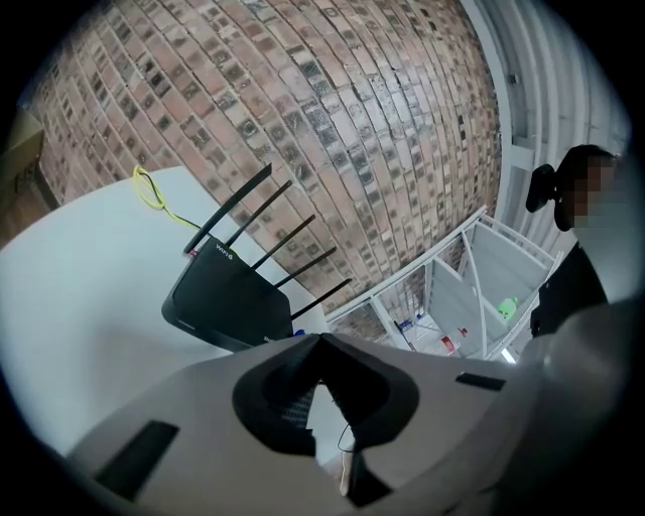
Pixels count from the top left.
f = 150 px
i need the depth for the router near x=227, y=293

I'd say 8.9 inches.

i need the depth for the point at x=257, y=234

I'd say 20.5 inches.

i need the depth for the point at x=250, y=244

I'd say 19.4 inches.

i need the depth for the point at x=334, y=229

I'd say 23.5 inches.

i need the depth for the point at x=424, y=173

I'd say 21.8 inches.

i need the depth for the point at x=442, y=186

I'd say 24.3 inches.

